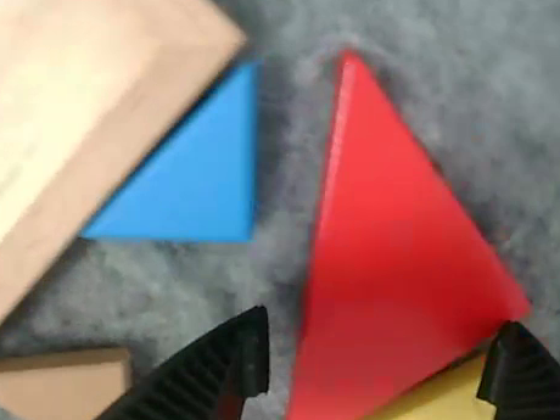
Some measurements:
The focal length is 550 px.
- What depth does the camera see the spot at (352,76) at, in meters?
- About 0.103 m
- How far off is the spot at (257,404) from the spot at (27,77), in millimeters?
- About 88 mm
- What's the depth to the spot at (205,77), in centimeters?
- About 9.8 cm
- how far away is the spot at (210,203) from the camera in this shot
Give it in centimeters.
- About 10.6 cm
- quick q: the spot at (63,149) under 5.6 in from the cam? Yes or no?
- Yes
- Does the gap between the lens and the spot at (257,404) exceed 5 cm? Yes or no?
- Yes
